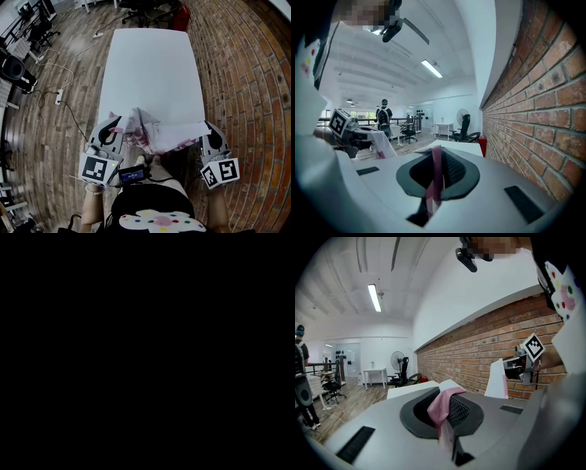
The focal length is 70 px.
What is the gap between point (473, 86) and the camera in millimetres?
3065

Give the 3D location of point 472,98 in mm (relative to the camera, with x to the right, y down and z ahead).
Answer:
(1528, -753, 3092)

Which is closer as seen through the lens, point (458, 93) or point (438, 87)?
point (458, 93)

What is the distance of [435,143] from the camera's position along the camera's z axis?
35.42 inches

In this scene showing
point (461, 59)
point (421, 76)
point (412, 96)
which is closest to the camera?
point (461, 59)

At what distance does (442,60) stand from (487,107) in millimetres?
2374

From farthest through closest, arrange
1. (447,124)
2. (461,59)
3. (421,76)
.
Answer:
(421,76) → (447,124) → (461,59)

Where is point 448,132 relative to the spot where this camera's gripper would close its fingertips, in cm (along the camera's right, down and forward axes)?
(38.4, 82.4, 299.8)

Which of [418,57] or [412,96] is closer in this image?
[418,57]

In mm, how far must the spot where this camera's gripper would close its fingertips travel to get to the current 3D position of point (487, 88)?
929

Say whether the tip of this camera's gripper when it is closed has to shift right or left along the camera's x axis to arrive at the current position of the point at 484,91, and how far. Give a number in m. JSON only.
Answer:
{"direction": "right", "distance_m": 0.604}

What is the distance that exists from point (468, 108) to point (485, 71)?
2800 millimetres

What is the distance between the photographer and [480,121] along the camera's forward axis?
2.86 meters

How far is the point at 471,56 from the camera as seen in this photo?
1.84 metres

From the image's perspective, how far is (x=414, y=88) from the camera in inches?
197.96

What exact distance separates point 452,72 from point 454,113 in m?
2.07

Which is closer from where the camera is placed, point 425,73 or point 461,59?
point 461,59

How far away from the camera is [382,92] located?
4.90m

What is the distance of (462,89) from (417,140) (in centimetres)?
334.7

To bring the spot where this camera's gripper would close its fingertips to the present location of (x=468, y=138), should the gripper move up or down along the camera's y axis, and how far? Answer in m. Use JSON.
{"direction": "down", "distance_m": 0.689}

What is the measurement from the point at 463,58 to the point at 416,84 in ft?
12.87

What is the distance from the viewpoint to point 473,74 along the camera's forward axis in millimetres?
3037

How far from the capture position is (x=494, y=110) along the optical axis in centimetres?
85.5

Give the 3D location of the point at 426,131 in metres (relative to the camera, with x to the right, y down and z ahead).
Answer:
(-1.126, 1.321, 5.153)

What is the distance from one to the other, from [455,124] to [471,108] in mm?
1107

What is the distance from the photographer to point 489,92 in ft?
2.87

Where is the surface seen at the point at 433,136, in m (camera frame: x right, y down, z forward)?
(-0.412, 1.271, 3.748)
